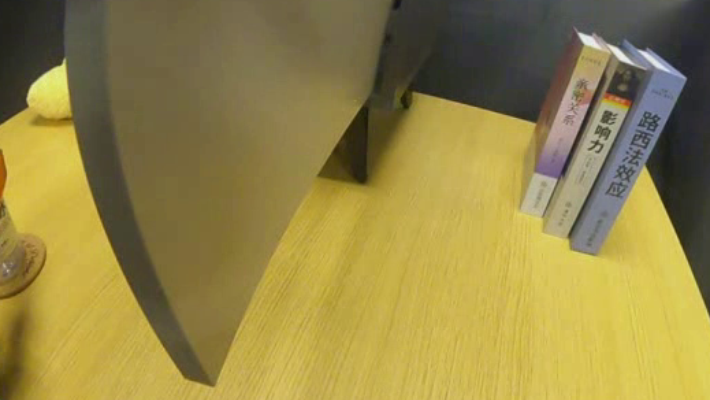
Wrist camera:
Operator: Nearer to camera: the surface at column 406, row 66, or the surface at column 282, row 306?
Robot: the surface at column 282, row 306
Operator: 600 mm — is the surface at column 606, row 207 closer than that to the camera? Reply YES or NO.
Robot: YES
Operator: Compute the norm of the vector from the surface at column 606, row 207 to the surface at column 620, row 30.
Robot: 627 mm
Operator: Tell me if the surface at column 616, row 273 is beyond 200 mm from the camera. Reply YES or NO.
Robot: YES
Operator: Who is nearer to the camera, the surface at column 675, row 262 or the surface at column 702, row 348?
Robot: the surface at column 702, row 348
